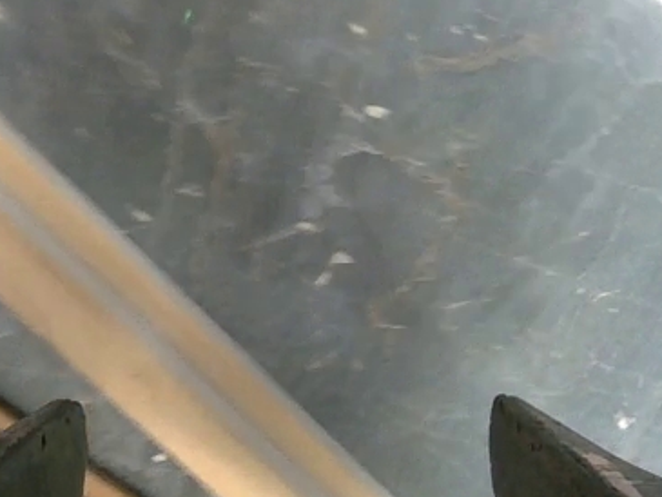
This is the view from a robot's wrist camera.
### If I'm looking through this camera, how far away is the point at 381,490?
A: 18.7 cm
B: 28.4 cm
A

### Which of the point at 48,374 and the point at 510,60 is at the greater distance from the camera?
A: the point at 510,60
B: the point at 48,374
B

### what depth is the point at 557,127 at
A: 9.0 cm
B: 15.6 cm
B

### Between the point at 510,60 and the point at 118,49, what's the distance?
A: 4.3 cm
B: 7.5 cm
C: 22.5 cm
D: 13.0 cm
B

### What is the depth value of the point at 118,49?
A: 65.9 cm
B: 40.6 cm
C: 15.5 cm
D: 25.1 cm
C

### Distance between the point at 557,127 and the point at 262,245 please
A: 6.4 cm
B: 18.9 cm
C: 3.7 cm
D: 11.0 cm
A

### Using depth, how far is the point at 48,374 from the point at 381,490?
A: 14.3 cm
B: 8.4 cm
B

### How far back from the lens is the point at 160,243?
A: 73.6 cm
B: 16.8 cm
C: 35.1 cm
B

